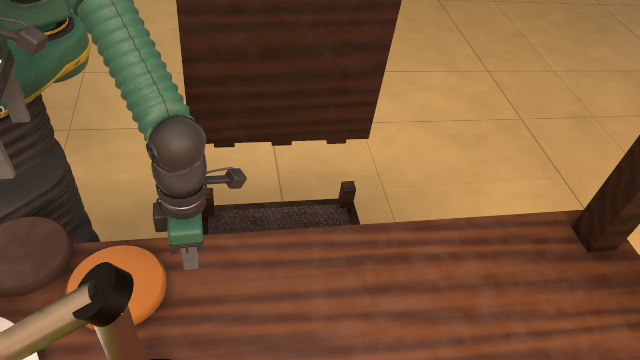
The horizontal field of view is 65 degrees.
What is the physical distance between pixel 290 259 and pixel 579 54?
3064mm

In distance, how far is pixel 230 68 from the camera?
1.048 metres

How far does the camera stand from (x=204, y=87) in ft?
3.514

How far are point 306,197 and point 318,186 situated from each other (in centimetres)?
8.6

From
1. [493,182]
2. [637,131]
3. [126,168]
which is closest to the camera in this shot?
[126,168]

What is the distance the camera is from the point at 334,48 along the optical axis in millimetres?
1057

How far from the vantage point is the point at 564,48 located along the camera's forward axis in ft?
10.812

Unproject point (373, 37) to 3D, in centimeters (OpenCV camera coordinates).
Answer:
(11.3, -30.1, 105.4)

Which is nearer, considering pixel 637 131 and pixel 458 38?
pixel 637 131

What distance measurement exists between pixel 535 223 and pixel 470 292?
0.261 metres

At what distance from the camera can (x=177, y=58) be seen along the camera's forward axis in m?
2.714

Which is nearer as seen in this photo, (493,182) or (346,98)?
(346,98)

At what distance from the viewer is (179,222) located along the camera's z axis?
71.0 centimetres

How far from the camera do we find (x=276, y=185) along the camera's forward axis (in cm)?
213.6

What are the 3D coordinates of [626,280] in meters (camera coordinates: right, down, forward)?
(0.612, 0.201, 0.996)

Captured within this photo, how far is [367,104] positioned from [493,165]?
1406mm

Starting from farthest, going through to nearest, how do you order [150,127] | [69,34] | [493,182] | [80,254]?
[493,182]
[69,34]
[80,254]
[150,127]

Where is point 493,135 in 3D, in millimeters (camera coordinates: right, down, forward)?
(887, -227, 2552)

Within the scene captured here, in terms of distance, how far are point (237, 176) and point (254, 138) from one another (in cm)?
47.9

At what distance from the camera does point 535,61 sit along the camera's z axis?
10.275 feet

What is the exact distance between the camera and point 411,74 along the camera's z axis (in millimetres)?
2866

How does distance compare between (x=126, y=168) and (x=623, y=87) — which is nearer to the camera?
(x=126, y=168)

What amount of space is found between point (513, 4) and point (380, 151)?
209.5 cm
